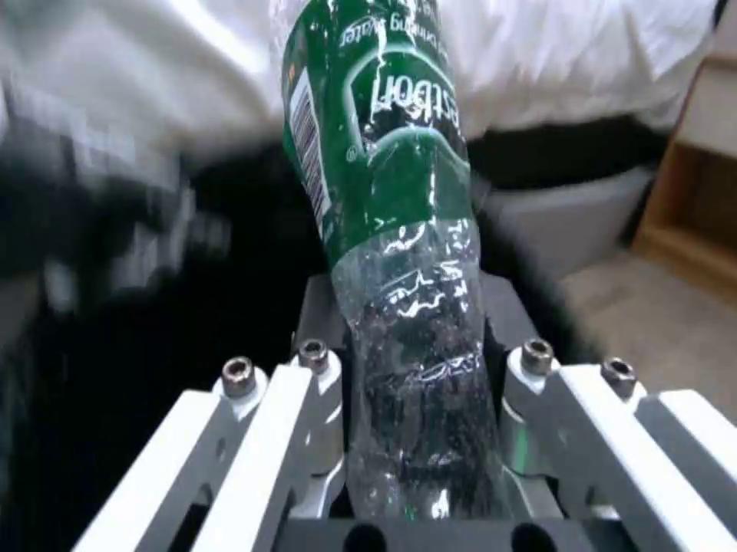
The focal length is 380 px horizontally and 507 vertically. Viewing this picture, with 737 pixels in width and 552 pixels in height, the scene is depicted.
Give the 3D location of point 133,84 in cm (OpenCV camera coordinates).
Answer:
(-24.3, -14.9, 38.2)

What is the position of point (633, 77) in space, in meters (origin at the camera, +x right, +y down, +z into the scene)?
(0.605, -0.344, 0.849)

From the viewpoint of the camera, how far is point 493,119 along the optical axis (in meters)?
0.679

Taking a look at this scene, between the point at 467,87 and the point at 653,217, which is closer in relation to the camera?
the point at 467,87

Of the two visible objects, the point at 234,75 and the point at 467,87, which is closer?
the point at 234,75

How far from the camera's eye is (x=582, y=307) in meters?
0.881

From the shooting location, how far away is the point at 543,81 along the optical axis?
2.309ft

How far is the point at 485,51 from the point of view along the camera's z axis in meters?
0.597

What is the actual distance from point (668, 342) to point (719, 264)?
1.140 feet

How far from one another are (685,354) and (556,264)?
293mm

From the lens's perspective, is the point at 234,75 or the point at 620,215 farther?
the point at 620,215

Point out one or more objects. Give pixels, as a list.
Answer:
- clear bottle [385, 192]

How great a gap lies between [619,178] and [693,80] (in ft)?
0.880

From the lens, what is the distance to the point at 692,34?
783mm

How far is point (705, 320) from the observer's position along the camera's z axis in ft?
2.925

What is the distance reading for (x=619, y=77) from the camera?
83.0cm

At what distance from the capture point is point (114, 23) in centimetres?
35.7

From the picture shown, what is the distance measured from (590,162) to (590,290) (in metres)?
0.241
